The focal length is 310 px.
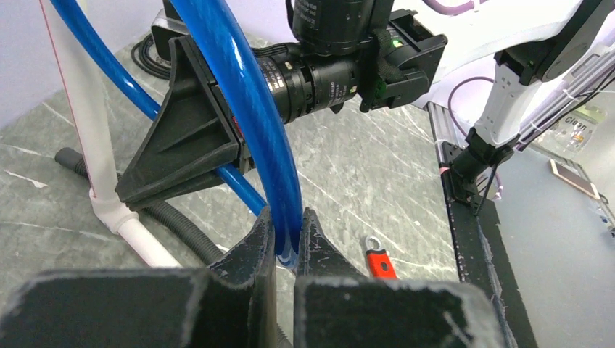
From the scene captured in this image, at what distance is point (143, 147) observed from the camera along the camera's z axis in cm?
20.6

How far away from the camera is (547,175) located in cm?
88.7

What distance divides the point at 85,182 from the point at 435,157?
2.236 feet

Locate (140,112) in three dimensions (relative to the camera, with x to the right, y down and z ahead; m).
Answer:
(-0.273, -0.104, 0.511)

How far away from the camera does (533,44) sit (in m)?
0.383

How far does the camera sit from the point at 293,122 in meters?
0.633

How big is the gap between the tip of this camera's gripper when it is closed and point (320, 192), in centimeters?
38.8

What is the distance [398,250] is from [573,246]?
0.490 metres

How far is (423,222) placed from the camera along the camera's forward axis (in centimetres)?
57.8

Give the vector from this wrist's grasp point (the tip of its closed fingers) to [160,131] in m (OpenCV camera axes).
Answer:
(-0.093, -0.048, 0.062)

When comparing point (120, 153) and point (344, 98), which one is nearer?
point (344, 98)

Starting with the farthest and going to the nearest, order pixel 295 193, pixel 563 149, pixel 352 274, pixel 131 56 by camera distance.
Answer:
pixel 563 149, pixel 131 56, pixel 295 193, pixel 352 274

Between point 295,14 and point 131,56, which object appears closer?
point 295,14

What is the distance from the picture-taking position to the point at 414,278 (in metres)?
0.487

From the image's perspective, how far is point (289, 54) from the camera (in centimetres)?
24.6

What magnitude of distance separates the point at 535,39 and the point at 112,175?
489 millimetres

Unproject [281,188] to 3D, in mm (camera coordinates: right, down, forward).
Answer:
(-9, 4, 106)

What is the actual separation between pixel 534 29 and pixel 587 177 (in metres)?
0.927

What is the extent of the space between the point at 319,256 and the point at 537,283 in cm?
67.1

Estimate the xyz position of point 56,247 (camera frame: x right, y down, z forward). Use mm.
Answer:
(-276, 79, 342)

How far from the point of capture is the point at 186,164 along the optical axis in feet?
0.660

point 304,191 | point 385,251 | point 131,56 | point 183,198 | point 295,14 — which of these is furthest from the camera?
point 131,56

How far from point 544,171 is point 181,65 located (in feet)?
3.379

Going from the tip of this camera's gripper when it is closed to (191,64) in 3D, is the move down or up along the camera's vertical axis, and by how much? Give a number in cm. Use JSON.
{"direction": "up", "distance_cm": 9.6}

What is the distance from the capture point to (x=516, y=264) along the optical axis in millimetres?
589

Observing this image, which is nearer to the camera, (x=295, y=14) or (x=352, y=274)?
(x=352, y=274)

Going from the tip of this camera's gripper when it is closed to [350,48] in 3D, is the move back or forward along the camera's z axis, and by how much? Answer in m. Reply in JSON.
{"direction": "forward", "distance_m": 0.085}
